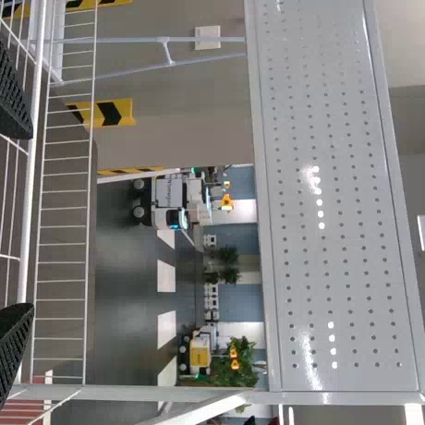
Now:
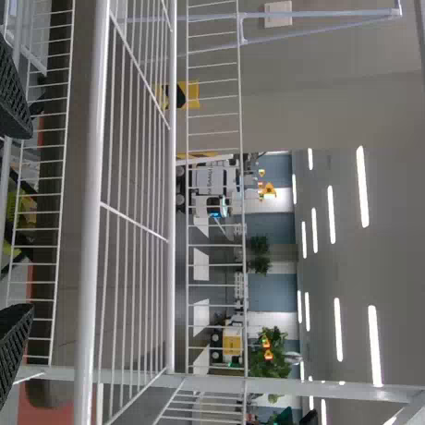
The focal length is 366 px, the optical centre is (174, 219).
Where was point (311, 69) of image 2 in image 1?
hidden
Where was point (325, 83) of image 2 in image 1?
hidden
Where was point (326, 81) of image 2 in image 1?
hidden
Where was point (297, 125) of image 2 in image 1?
hidden
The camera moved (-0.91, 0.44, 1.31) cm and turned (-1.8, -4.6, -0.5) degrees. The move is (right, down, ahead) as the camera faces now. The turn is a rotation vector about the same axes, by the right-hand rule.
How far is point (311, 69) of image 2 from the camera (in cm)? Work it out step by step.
In image 1: hidden, so can't triangulate
Depth by eye ≈ 153.9 cm
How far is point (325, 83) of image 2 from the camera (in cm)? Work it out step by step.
In image 1: hidden, so can't triangulate
Depth by eye ≈ 153.1 cm
